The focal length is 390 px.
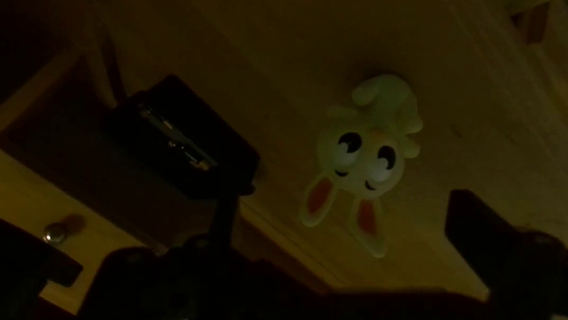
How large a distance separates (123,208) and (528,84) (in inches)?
16.31

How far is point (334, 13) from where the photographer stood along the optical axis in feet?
0.890

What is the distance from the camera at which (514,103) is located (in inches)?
10.57

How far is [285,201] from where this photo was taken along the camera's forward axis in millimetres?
571

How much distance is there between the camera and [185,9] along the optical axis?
0.335 meters

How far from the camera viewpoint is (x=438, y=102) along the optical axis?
0.297 m

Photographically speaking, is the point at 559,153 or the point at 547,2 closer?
the point at 547,2

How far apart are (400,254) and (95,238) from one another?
1.267 ft

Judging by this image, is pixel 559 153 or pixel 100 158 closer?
pixel 559 153

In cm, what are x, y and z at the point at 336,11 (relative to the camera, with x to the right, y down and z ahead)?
(3.6, -10.3, 27.0)

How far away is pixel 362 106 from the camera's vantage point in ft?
0.909

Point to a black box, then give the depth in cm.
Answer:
(186,136), 41.9 cm

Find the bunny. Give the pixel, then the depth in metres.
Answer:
(368, 147), 0.238 metres

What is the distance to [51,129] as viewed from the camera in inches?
18.39

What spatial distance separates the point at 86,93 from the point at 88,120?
0.122 ft

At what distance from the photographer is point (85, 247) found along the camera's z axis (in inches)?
15.32

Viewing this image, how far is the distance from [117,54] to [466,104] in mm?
374

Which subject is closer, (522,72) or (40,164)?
(522,72)

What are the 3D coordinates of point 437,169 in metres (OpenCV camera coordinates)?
(0.141, 0.009, 0.362)
